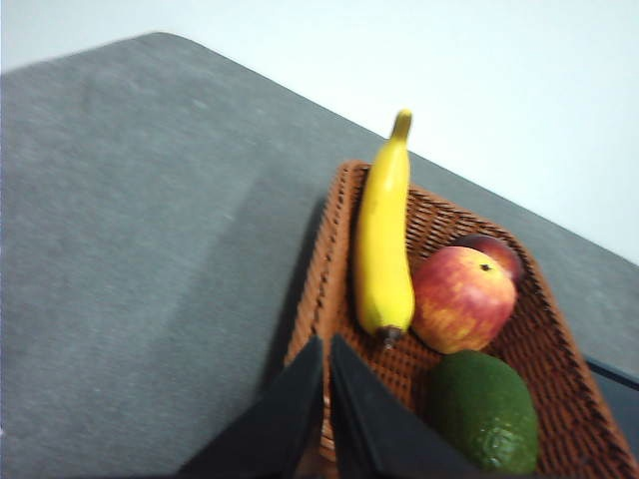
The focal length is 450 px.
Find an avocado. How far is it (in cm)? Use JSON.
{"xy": [486, 411], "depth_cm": 22.9}
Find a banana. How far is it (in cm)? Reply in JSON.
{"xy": [384, 240], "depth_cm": 33.1}
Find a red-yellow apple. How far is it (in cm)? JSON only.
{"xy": [461, 297], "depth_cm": 29.7}
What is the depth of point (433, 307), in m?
0.306
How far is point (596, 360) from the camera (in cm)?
44.9
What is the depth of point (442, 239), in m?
0.437
